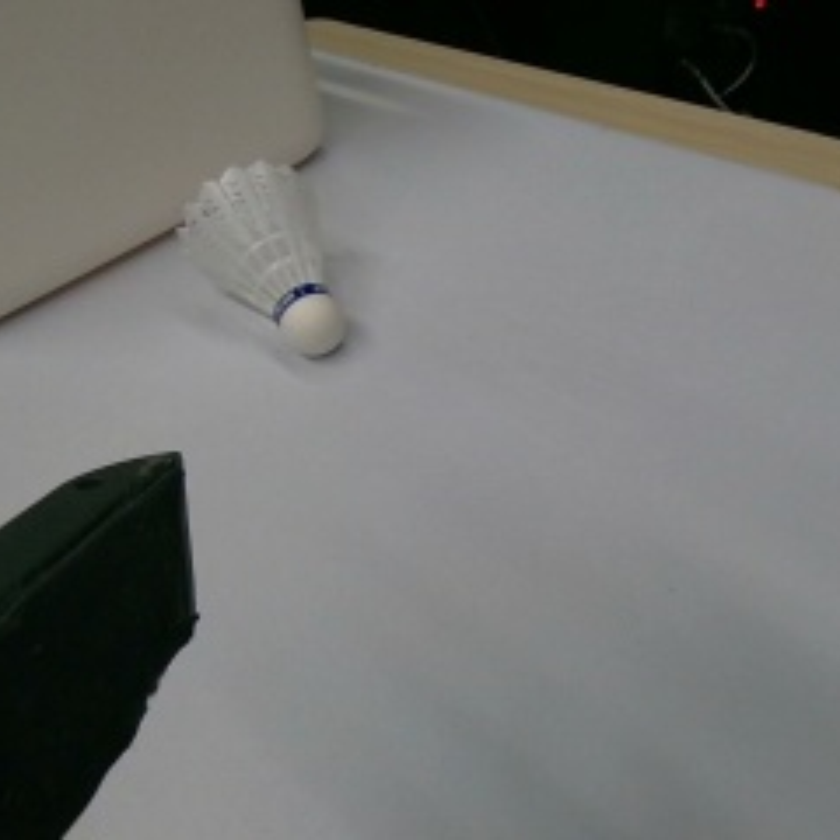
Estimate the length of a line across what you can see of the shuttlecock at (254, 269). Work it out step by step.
Physical span ≈ 4.6 cm
Endpoints: (216, 282), (319, 248)
Span in pixels = sqrt((319 - 216)^2 + (282 - 248)^2) = 108 px
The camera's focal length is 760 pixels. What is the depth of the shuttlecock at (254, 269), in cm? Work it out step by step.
Depth = focal length * physical span / span in pixels = 760 * 4.6 / 108 = 32.4 cm
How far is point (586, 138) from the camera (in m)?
0.428
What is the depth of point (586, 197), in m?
0.383
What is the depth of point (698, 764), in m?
0.183
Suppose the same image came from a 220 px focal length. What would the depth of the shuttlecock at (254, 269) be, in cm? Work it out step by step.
Depth = focal length * physical span / span in pixels = 220 * 4.6 / 108 = 9.4 cm
